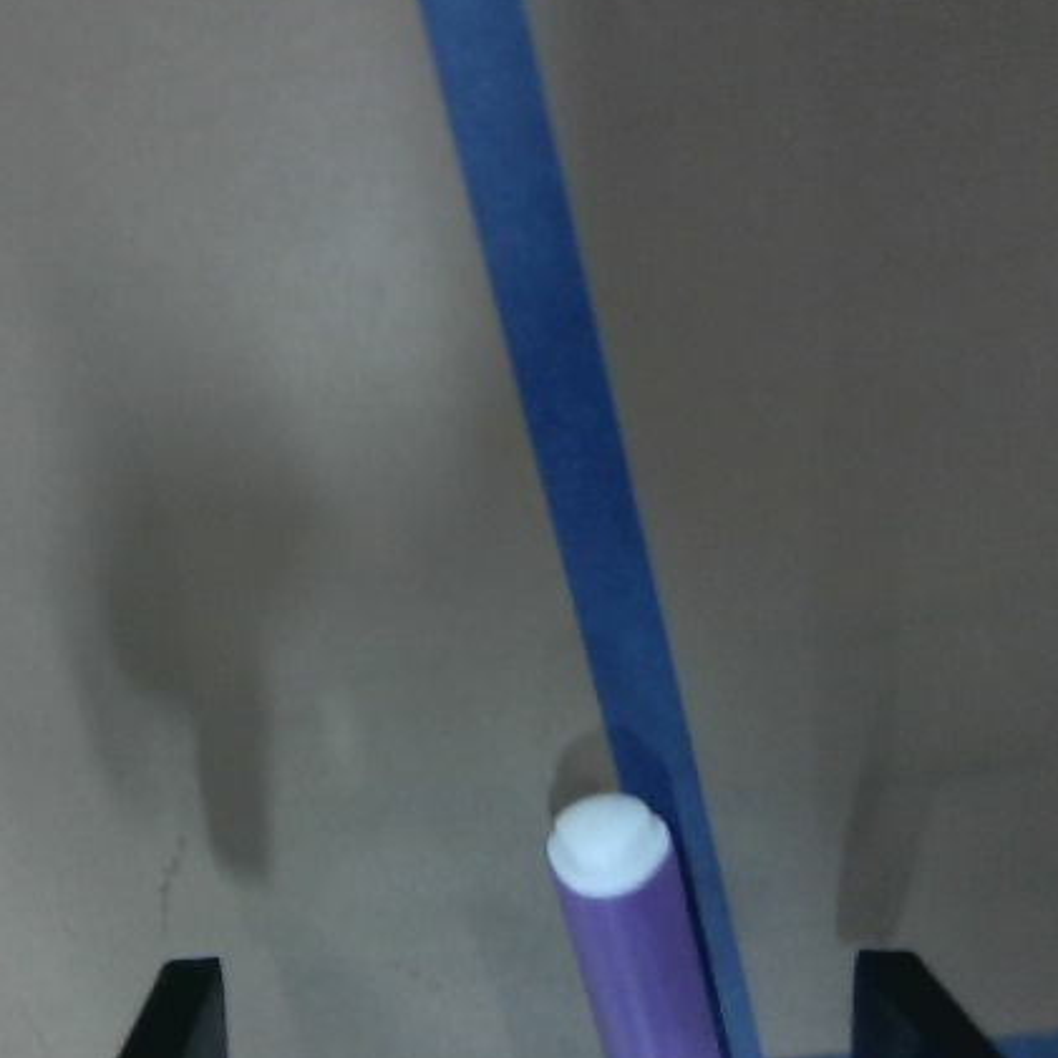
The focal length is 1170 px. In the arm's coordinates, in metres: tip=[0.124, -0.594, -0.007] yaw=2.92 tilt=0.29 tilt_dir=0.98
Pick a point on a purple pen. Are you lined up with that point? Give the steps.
Purple pen: pixel (613, 857)
Where the gripper would land: (534, 968)
Offset right in the picture ≈ 0.009 m
Offset up in the picture ≈ 0.028 m
Picture right, in the arm's axes = (cos(yaw), sin(yaw)) = (cos(2.92), sin(2.92)) = (-0.976, 0.220)
Picture up, in the arm's axes = (-sin(yaw), cos(yaw)) = (-0.220, -0.976)
Move = offset right · picture right + offset up · picture up = 0.009 · (-0.976, 0.220) + 0.028 · (-0.220, -0.976) = (-0.015, -0.025) m
Goal = tip + move = (0.124, -0.594) + (-0.015, -0.025) = (0.109, -0.619) m
Length of the move = √((-0.015)² + (-0.025)²) = 0.029 m
Lined up (within 0.02 m)? 0.029 ≥ 0.02, so no
